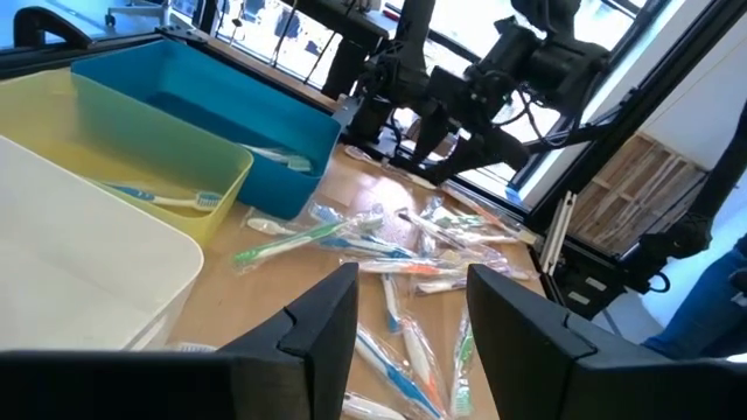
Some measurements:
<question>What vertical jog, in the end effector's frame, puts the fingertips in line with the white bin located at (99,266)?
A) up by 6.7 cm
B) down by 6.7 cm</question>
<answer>B</answer>
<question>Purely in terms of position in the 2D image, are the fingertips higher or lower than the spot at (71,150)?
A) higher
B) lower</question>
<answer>B</answer>
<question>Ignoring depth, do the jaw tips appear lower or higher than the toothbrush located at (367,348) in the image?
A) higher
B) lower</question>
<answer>A</answer>
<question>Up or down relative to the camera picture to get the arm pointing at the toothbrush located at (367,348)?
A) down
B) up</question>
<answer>A</answer>
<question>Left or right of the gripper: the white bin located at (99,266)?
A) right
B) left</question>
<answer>B</answer>
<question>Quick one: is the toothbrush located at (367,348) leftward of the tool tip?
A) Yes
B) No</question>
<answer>A</answer>
